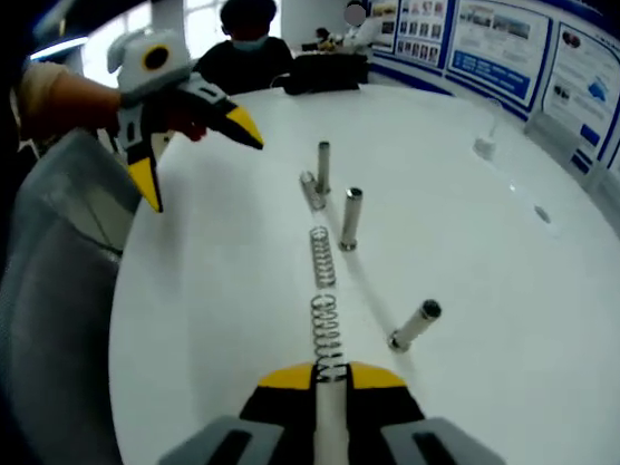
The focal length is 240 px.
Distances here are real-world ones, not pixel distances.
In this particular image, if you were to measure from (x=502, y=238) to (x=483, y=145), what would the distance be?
0.230 m

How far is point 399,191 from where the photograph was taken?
25.9cm

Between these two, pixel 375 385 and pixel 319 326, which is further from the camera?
pixel 319 326

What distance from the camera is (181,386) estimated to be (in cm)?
12.3

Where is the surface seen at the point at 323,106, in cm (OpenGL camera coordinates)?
(2.6, 29.0, -48.3)

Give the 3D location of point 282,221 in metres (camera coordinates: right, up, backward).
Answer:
(-0.027, 0.011, -0.227)

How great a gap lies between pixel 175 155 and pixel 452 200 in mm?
436

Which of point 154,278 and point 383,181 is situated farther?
point 383,181

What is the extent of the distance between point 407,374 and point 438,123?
1.785 feet

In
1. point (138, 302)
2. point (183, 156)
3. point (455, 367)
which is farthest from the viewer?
point (183, 156)

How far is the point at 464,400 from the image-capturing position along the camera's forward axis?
106mm

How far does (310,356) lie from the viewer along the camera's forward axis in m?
0.141

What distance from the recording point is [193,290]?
6.98 inches

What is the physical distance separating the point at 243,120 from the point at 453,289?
0.236 m

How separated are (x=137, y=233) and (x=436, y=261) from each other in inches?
12.84

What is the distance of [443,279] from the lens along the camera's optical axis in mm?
177

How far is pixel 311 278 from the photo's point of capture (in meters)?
0.184

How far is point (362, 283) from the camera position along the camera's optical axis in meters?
0.179

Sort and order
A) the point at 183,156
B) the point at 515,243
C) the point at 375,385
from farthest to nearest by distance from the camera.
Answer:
the point at 183,156 > the point at 515,243 > the point at 375,385

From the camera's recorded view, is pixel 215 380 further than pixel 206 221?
No

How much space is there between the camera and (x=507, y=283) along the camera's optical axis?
0.168 metres

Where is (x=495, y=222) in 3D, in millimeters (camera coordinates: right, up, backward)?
(230, 18, -227)

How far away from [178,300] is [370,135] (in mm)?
363
